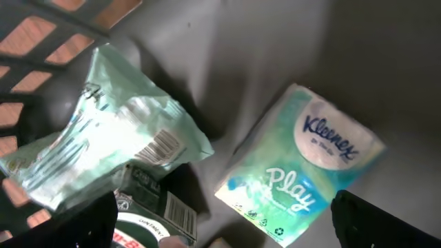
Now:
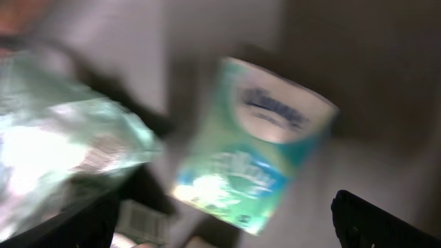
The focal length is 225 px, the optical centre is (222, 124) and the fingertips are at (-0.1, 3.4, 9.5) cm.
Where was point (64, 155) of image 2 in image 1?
[128, 142]
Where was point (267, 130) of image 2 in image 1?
[318, 155]
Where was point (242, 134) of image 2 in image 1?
[296, 155]
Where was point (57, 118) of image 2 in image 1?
[129, 108]
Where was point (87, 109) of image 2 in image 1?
[154, 105]
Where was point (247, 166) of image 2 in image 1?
[293, 184]
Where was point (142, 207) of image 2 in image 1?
[179, 201]
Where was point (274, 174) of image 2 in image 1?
[316, 195]
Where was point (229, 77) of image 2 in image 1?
[296, 103]
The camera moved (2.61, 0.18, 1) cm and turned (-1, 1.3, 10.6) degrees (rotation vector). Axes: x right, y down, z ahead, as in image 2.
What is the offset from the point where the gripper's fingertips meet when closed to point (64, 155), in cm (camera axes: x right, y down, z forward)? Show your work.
Same point in image 1: (128, 142)
Lens distortion: small
With the camera's turn undone = (128, 142) rotated by (1, -1.3, -10.6) degrees = (127, 156)
Shift in x = 127 − 64 = 63 px
Pixels from centre = 127 − 222 = -95 px
Depth = (focal length × move right − pixels from centre × move ahead) ÷ shift = (225 × 2.61 − (-95) × 1) ÷ 63 = (587.25 − (-95)) ÷ 63 = 682.25 ÷ 63 = 10.8 cm
Right of the camera = (x − centre x) × depth ÷ focal length = (64 − 222) × 10.8 ÷ 225 = -7.6 cm
Down from the camera = (y − centre y) × depth ÷ focal length = (155 − 124) × 10.8 ÷ 225 = 1.5 cm
From the fingertips = (right, down, depth) − fingertips = (-7.6, 1.5, 10.8) − (-0.1, 3.4, 9.5) = (-7.5, -1.9, 1.3) cm
Would closing now pinch that exact spot? no
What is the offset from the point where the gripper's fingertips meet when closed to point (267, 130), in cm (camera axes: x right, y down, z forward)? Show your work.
Same point in image 1: (318, 155)
Lens distortion: small
With the camera's turn undone = (318, 155) rotated by (1, -1.3, -10.6) degrees = (316, 133)
Shift in x = 316 − 267 = 49 px
Pixels from centre = 316 − 222 = 94 px
Depth = (focal length × move right − pixels from centre × move ahead) ÷ shift = (225 × 2.61 − 94 × 1) ÷ 49 = (587.25 − 94) ÷ 49 = 493.25 ÷ 49 = 10.1 cm
Right of the camera = (x − centre x) × depth ÷ focal length = (267 − 222) × 10.1 ÷ 225 = 2.0 cm
Down from the camera = (y − centre y) × depth ÷ focal length = (130 − 124) × 10.1 ÷ 225 = 0.3 cm
From the fingertips = (right, down, depth) − fingertips = (2.0, 0.3, 10.1) − (-0.1, 3.4, 9.5) = (2.1, -3.1, 0.6) cm
Would closing now pinch that exact spot? no
